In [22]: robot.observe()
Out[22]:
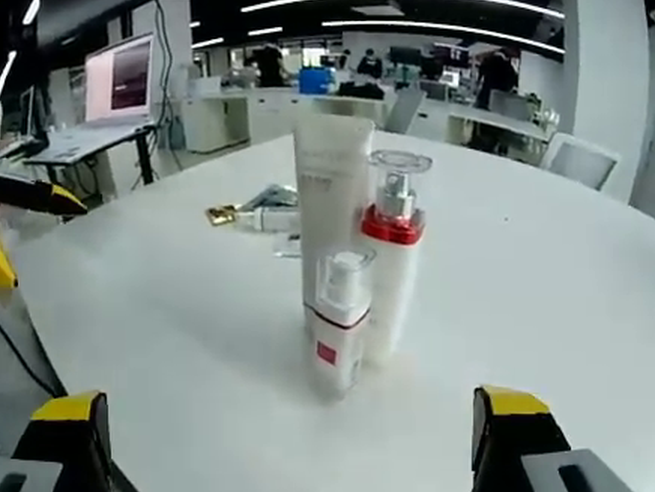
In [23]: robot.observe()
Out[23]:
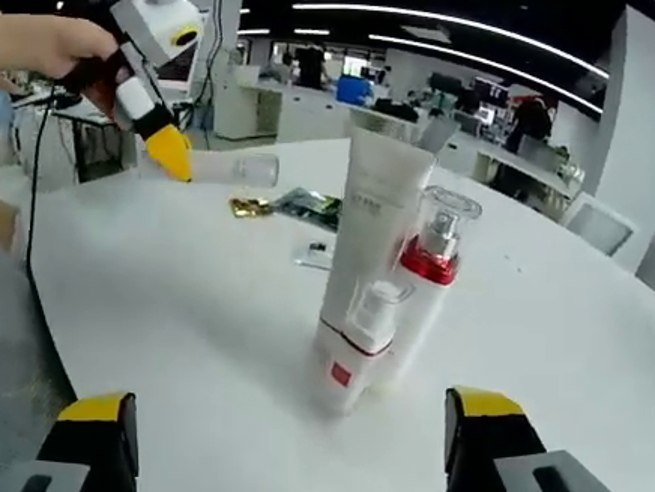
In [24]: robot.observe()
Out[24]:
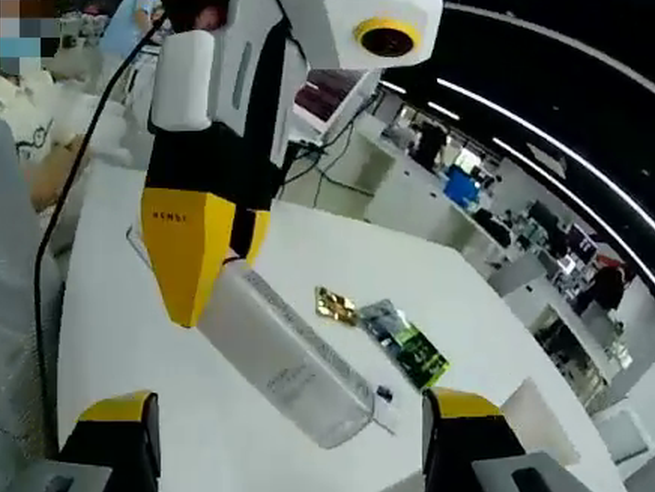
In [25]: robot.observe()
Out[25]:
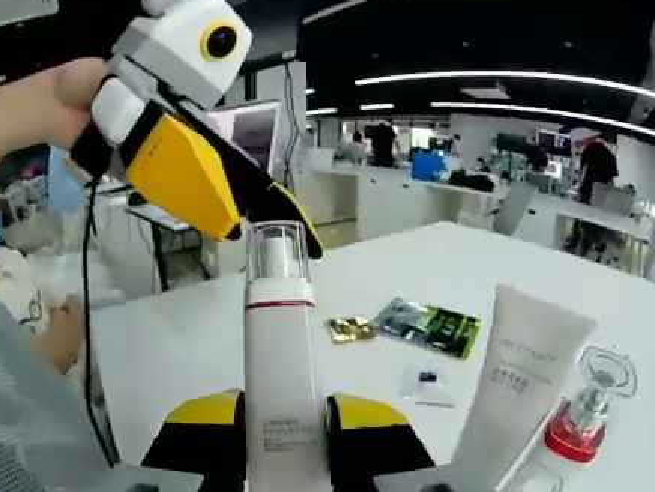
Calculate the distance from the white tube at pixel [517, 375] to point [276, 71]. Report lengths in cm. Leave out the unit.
496.5
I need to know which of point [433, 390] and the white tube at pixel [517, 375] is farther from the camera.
point [433, 390]
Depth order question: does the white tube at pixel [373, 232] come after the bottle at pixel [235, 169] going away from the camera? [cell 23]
No.
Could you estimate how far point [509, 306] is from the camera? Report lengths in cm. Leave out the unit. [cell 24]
198.0
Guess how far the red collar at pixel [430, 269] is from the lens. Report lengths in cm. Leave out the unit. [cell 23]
18.8
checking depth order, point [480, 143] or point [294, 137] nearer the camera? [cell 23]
point [480, 143]
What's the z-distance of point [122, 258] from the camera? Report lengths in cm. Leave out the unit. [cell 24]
30.0
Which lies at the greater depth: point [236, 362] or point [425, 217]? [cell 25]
point [425, 217]
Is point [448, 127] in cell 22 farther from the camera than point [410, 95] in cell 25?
No.
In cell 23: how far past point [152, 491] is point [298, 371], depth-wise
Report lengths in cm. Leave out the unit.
12.0
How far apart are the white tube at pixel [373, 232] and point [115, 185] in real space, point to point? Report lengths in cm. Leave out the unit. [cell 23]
52.0
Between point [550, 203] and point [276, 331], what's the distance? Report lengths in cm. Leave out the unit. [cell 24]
632.0
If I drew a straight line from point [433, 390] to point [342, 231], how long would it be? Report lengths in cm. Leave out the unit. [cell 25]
358.0
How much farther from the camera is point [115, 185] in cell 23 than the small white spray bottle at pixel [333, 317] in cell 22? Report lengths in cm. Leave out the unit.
31.0
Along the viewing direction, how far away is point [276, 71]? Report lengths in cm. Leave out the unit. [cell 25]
423.1
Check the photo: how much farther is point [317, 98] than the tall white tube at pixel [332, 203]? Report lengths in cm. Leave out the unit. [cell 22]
238.3
